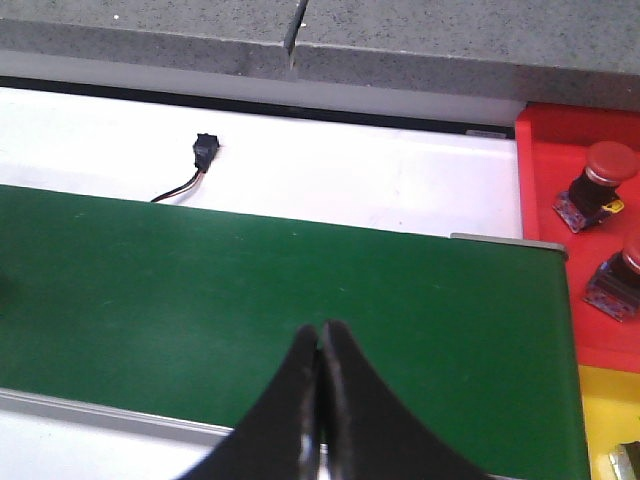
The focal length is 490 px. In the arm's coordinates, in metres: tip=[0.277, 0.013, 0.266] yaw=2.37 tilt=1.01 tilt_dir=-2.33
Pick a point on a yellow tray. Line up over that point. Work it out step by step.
Yellow tray: pixel (610, 390)
Where the gripper would land: below the image
Error right in the image ≈ 0.188 m
Error up in the image ≈ 0.072 m
Image right, in the arm's axes = (cos(yaw), sin(yaw)) = (cos(2.37), sin(2.37)) = (-0.717, 0.697)
Image up, in the arm's axes = (-sin(yaw), cos(yaw)) = (-0.697, -0.717)
Move = error right × image right + error up × image up = 0.188 × (-0.717, 0.697) + 0.072 × (-0.697, -0.717) = (-0.185, 0.079) m
Target = tip + move = (0.277, 0.013) + (-0.185, 0.079) = (0.092, 0.092) m
Length of the move = √((-0.185)² + 0.079²) = 0.201 m
Already lined up (within 0.02 m)? 0.201 ≥ 0.02, so no
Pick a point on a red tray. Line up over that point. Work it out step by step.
Red tray: pixel (554, 134)
Where the gripper would land: below the image
Error right in the image ≈ 0.214 m
Error up in the image ≈ 0.308 m
Image right, in the arm's axes = (cos(yaw), sin(yaw)) = (cos(2.37), sin(2.37)) = (-0.717, 0.697)
Image up, in the arm's axes = (-sin(yaw), cos(yaw)) = (-0.697, -0.717)
Move = error right × image right + error up × image up = 0.214 × (-0.717, 0.697) + 0.308 × (-0.697, -0.717) = (-0.368, -0.072) m
Target = tip + move = (0.277, 0.013) + (-0.368, -0.072) = (-0.091, -0.059) m
Length of the move = √((-0.368)² + (-0.072)²) = 0.375 m
Already lined up (within 0.02 m)? 0.375 ≥ 0.02, so no
